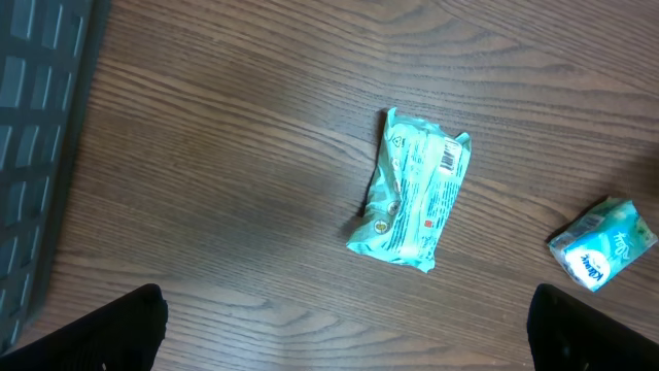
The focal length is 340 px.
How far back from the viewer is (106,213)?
28.1cm

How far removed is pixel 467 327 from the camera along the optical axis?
0.324 metres

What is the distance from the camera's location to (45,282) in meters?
0.279

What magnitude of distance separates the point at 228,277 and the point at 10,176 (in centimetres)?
16.6

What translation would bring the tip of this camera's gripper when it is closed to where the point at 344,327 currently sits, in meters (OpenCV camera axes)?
(0.013, 0.098, 0.218)

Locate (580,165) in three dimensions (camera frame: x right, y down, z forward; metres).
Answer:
(0.232, -0.020, 0.309)

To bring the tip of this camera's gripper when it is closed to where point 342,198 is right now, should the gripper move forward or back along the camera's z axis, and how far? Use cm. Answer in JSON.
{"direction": "forward", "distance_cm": 19.9}

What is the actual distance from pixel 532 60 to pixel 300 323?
314 millimetres

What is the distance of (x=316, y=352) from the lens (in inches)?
12.40

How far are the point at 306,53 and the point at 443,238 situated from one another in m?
0.203

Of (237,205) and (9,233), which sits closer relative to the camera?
(9,233)

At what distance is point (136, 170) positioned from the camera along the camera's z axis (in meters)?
0.278

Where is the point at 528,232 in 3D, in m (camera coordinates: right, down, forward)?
(0.187, 0.043, 0.314)

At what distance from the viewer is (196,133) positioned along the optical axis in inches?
10.91

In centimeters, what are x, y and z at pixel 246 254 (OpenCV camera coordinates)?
(-7.5, 5.9, 29.6)

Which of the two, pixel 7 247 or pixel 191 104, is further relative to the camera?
pixel 191 104

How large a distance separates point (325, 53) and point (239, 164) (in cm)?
11.7

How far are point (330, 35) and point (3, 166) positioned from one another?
23.1 centimetres

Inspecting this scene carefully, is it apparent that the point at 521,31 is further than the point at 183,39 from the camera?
Yes

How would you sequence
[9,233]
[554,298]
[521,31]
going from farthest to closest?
[521,31]
[9,233]
[554,298]

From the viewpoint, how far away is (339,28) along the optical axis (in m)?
0.273

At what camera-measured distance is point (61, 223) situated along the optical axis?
0.908 ft

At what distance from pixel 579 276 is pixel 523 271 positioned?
0.044m

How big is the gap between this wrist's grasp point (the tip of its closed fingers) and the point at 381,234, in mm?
176

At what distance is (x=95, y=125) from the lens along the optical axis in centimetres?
27.0

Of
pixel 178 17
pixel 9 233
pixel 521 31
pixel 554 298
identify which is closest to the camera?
pixel 554 298

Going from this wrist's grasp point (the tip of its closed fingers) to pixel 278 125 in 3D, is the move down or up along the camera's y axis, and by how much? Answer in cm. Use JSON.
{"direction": "up", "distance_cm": 8.5}
